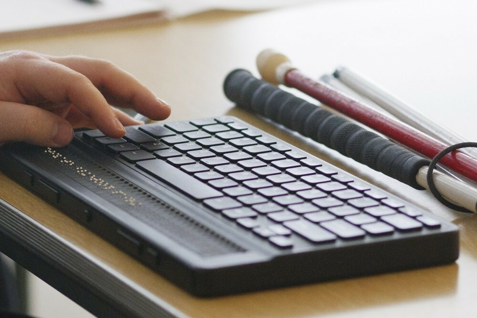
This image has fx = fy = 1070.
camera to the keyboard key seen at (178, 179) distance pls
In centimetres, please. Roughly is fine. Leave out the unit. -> 75
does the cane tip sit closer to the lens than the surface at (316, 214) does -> No
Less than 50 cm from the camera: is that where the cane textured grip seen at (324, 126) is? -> No
